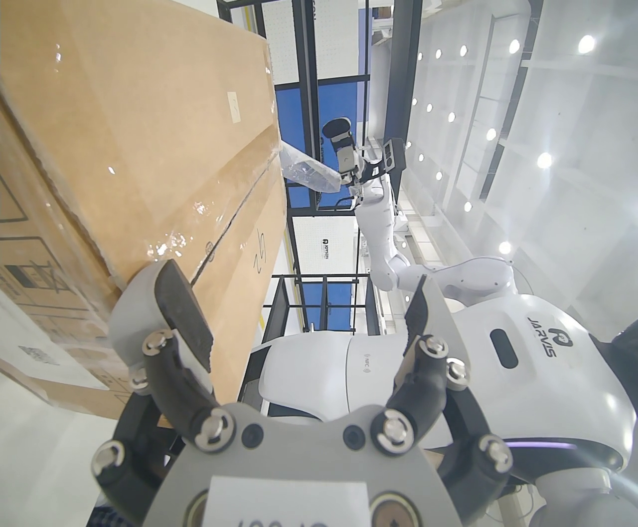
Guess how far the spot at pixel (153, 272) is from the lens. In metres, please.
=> approx. 0.091 m
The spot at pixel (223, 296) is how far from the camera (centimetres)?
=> approx. 16.5 cm
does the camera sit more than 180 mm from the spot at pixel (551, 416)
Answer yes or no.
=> yes
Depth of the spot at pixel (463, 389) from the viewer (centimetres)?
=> approx. 7.4 cm
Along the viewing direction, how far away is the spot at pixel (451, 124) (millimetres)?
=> approx. 4813 mm
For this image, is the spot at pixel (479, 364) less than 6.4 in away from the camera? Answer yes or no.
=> no
